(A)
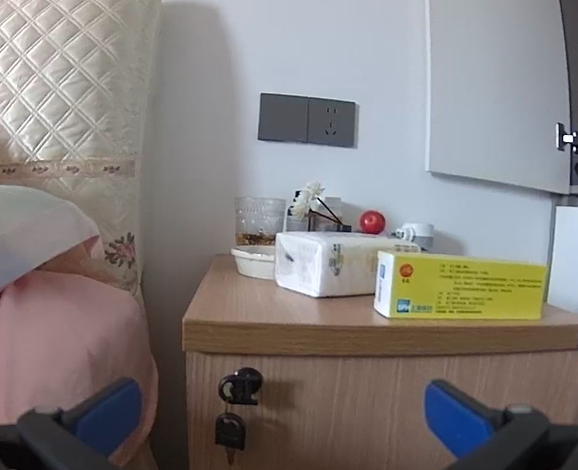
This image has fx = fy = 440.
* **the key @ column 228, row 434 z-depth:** 0.31 metres.
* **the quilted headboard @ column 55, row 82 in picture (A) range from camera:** 0.58 metres.
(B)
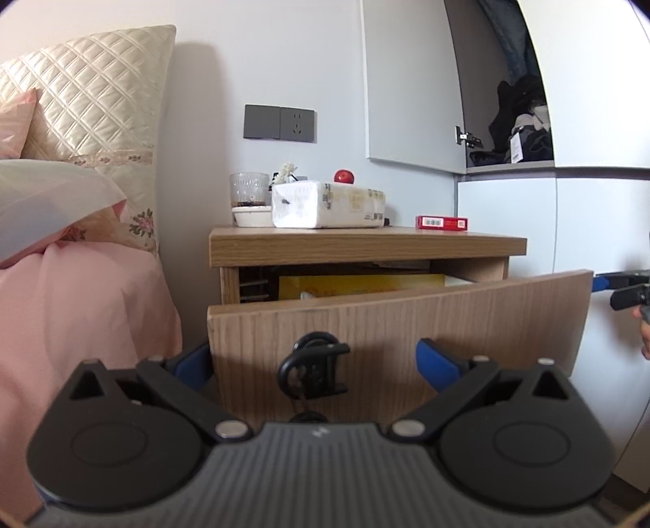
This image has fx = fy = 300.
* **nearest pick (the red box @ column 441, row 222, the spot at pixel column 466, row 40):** The red box @ column 441, row 222.
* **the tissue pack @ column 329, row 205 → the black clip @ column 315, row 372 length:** 0.26 metres.
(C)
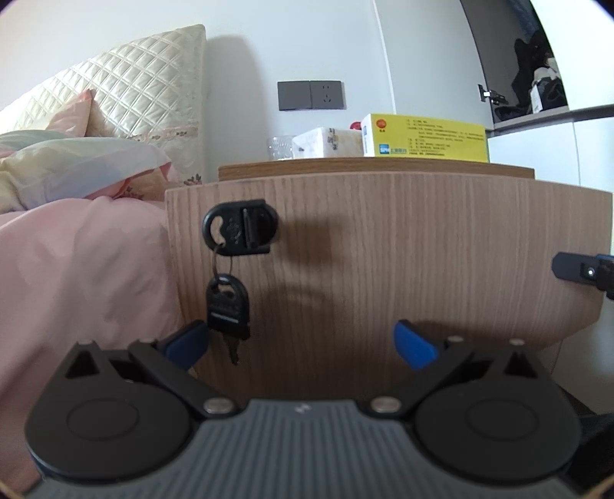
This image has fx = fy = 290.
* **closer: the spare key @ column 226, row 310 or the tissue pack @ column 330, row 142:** The spare key.
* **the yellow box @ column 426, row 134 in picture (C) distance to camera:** 0.29 metres.
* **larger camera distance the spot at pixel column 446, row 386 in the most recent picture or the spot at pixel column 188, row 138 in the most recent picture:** The spot at pixel column 188, row 138 in the most recent picture.
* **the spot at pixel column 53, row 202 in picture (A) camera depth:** 0.44 metres.
